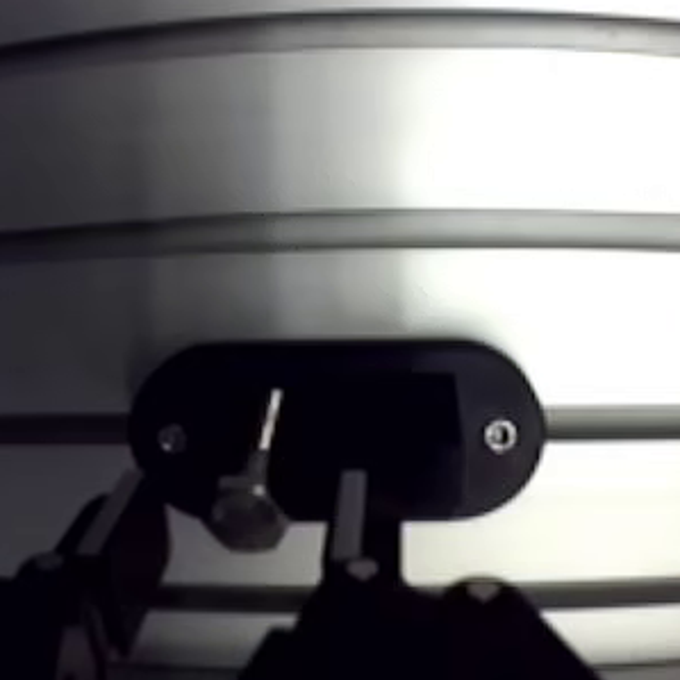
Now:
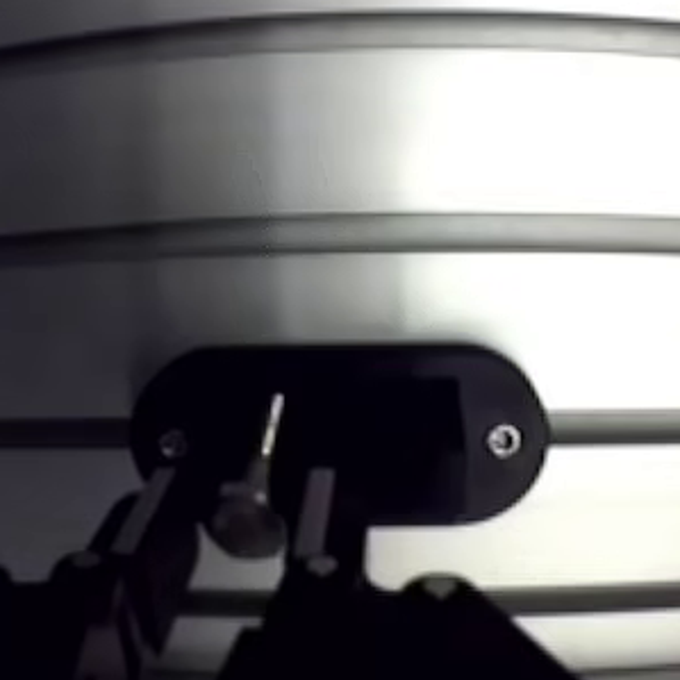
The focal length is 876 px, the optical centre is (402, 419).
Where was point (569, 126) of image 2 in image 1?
[565, 123]
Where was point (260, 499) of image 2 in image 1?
[259, 492]
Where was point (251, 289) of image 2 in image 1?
[250, 286]
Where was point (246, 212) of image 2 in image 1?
[245, 209]
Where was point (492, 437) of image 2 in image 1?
[488, 433]
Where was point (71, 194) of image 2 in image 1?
[71, 191]
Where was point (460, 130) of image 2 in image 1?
[457, 128]
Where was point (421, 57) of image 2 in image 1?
[421, 57]
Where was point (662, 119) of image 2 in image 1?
[658, 117]
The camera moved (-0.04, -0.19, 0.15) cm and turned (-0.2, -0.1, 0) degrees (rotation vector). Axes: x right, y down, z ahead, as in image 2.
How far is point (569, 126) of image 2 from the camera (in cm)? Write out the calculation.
In image 1: (565, 123)
Lens distortion: too large to triangulate
Depth by eye ~ 19.9 cm
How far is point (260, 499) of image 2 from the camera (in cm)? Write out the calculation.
In image 1: (259, 492)
Lens distortion: small
Corrected for the turn = (259, 492) rotated by (0.2, 0.1, 0) degrees = (261, 489)
Parallax in y = 489 - 499 = -10 px
Pixels from centre = 489 - 419 = 70 px
Depth = (focal length * move down - pixels from centre * move ahead) / parallax = (876 * (-0.19) - 70 * 0.15) / (-10) = (-166.44 - 10.5) / (-10) = -176.94 / (-10) = 17.7 cm
